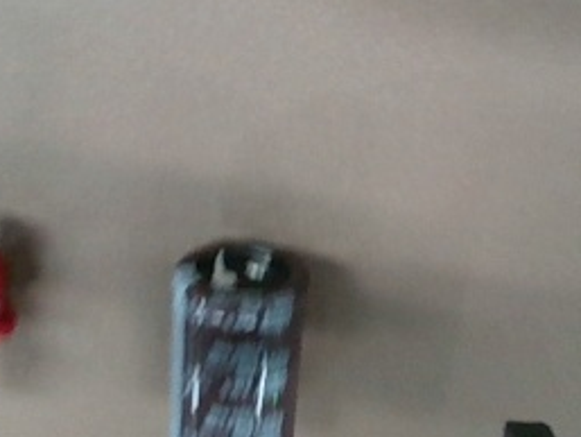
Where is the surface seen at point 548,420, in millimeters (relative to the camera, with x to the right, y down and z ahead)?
(62, 48, 213)

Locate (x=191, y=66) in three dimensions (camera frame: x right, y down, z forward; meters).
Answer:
(-0.022, -0.034, 0.195)

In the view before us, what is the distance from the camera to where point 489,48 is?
0.182 m

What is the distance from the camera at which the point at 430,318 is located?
20.8 centimetres

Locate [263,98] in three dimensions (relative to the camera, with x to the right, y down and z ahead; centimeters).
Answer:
(-0.6, -2.7, 19.5)

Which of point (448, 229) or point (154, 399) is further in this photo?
point (154, 399)

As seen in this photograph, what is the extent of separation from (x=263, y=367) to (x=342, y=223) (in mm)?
38

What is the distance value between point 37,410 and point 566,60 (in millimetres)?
162

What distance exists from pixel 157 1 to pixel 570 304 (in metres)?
0.115

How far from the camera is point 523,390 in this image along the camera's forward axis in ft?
0.694

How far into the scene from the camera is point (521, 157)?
0.189 m

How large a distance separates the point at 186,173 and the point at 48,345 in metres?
0.063

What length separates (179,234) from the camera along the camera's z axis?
0.212m

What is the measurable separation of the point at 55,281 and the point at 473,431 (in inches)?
4.32

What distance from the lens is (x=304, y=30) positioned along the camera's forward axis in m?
0.187

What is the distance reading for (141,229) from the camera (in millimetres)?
213

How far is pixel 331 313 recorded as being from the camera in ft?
0.698

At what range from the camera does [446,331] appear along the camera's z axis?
20.9cm
